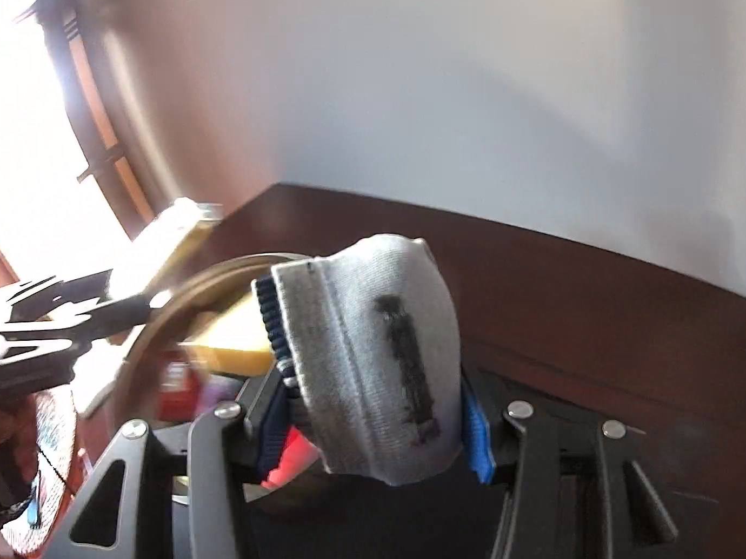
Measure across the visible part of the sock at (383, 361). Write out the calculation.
Actual size ≈ 4.8 cm
Edges: (296, 382), (460, 343)
Size in the image = √((460 - 296)² + (382 - 343)²) = 169 px
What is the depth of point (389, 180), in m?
0.504
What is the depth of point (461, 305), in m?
0.337
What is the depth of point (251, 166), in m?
0.732
